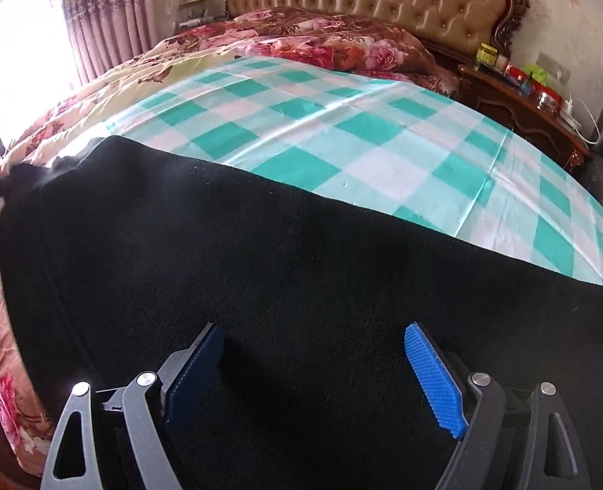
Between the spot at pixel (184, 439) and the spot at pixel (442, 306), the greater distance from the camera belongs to the spot at pixel (442, 306).
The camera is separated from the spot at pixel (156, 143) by 0.26 m.
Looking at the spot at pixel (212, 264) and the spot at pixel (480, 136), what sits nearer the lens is the spot at pixel (212, 264).
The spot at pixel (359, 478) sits 0.07 m from the camera.
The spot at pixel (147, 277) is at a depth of 0.13 m.
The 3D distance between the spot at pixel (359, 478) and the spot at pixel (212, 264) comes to 0.13 m.
